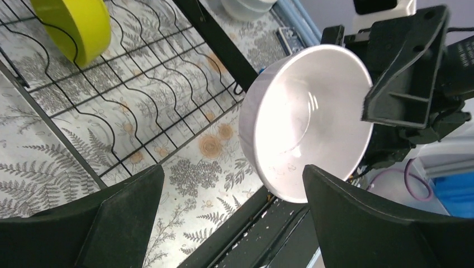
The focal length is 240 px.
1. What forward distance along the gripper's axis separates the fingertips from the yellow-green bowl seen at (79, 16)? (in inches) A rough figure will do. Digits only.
7
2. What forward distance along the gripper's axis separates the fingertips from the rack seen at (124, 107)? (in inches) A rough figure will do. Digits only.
7
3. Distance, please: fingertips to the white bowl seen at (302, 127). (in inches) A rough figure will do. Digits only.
3
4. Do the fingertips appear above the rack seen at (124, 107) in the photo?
no
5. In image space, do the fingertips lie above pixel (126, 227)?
yes
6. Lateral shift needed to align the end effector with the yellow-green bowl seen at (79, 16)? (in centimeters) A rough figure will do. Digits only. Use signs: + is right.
-17
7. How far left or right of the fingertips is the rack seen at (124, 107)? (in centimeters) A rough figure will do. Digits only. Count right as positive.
-16
